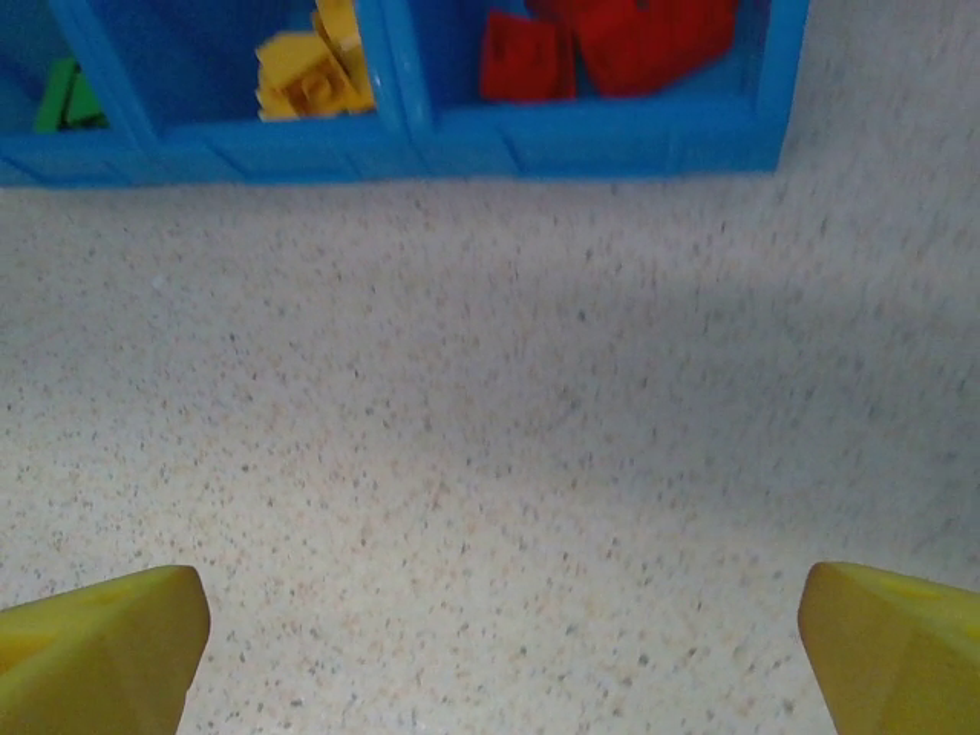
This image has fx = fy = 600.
Verify: TCP axis passes within 39 mm of the red lego located at (529,54).
[A] Yes
[B] No
Answer: [B]
What is the projected distance from the fingertips to the red lego located at (529,54) along the approach direction?
[A] 239 mm
[B] 74 mm
[C] 133 mm
Answer: [A]
